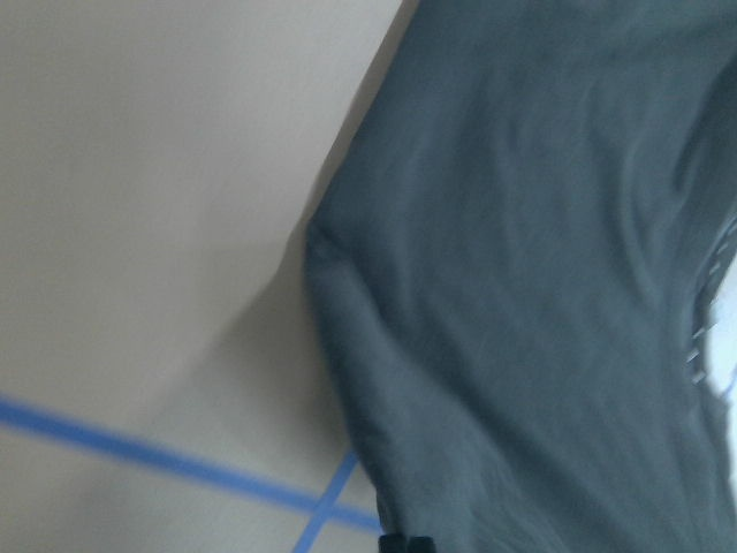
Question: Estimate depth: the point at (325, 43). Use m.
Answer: Roughly 0.238 m.

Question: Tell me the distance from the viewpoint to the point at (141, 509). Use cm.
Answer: Roughly 23.4 cm.

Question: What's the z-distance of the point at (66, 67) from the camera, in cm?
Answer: Roughly 19.1 cm.

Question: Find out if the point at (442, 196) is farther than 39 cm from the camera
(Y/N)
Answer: N.

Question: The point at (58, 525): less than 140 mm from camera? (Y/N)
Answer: N.

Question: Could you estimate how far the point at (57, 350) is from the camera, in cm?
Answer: Roughly 20.5 cm.

